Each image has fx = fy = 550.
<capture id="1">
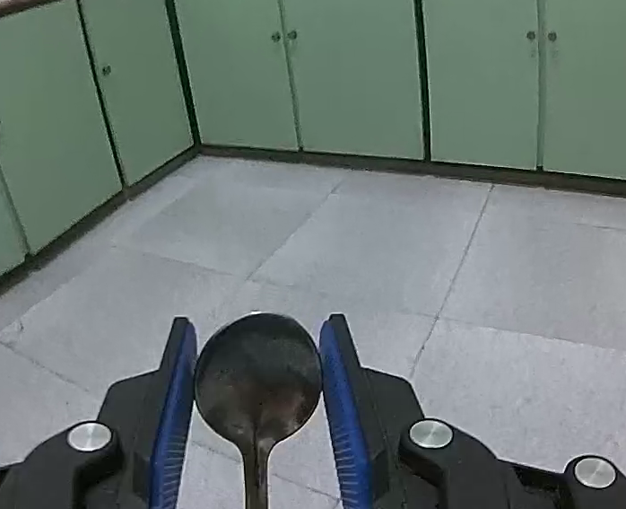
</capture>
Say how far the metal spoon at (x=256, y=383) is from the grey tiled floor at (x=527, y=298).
1.20 meters.
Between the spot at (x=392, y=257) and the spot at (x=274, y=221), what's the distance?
0.41 meters.
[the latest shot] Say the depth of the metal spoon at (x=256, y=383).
0.11 meters.
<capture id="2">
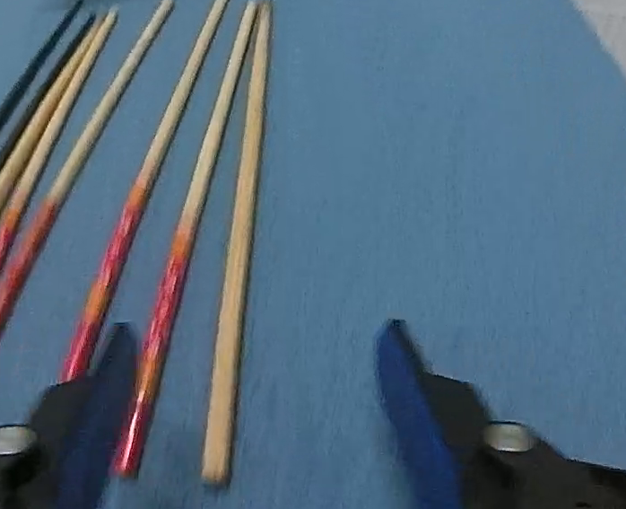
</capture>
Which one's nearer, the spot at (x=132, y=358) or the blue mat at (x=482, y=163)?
The spot at (x=132, y=358).
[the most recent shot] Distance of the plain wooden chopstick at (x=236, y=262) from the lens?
0.17 meters.
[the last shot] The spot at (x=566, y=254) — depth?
0.16 meters.
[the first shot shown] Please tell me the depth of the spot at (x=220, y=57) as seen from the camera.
1.89 meters.
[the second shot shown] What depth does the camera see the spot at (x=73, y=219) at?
0.19 meters.
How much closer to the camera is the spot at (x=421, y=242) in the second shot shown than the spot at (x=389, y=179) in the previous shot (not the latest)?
1.63 meters.
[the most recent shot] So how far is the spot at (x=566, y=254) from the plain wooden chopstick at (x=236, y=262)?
0.10 meters.
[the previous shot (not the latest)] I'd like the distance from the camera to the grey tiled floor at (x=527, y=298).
1.19 meters.
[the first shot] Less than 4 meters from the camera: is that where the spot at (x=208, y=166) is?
Yes.
